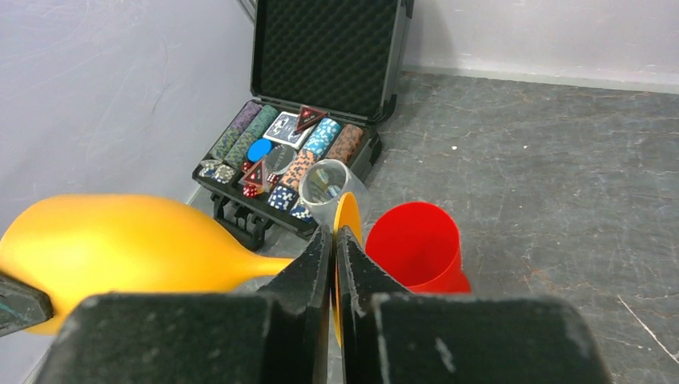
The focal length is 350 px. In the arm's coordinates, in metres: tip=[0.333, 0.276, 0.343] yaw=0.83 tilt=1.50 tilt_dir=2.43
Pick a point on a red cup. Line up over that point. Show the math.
Red cup: pixel (413, 247)
Going straight down, the gripper lands at: (446, 357)
Gap right in the picture ~ -0.004 m
Gap up in the picture ~ 0.091 m
Picture right, in the arm's axes = (cos(yaw), sin(yaw)) = (cos(0.83), sin(0.83)) = (0.675, 0.738)
Picture up, in the arm's axes = (-sin(yaw), cos(yaw)) = (-0.738, 0.675)
Move = gap right * picture right + gap up * picture up = -0.004 * (0.675, 0.738) + 0.091 * (-0.738, 0.675) = (-0.070, 0.058) m
Target = tip + move = (0.333, 0.276) + (-0.070, 0.058) = (0.263, 0.334) m
Distance to move = sqrt((-0.070)**2 + 0.058**2) = 0.091 m
Lined up before the move (within 0.02 m)? 0.091 >= 0.02, so no
